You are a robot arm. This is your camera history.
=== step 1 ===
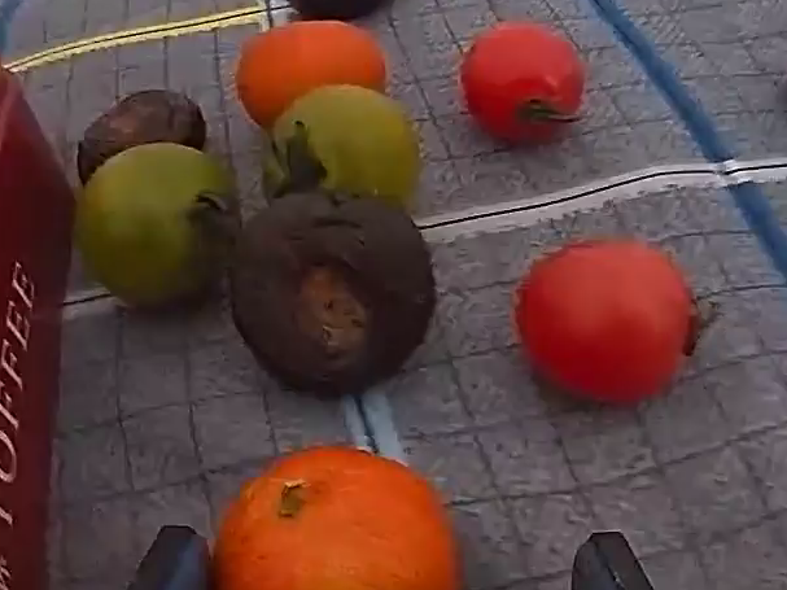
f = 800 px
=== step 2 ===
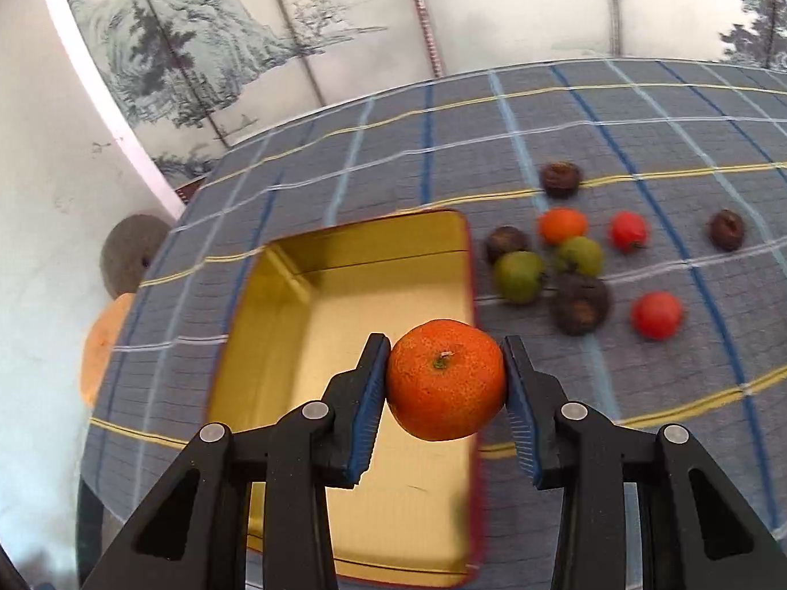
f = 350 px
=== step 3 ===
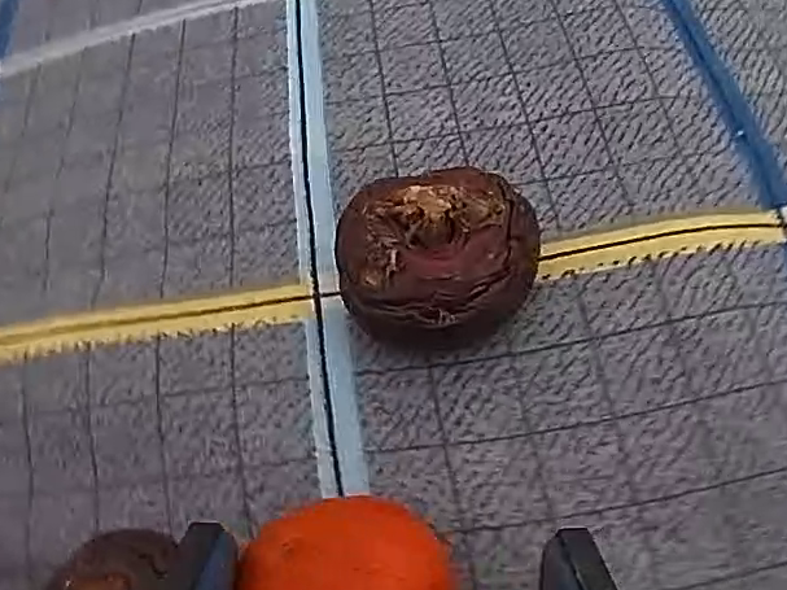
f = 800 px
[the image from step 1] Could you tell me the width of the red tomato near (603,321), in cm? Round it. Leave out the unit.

3

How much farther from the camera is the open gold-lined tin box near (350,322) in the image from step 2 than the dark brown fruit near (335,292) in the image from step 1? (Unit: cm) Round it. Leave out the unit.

12

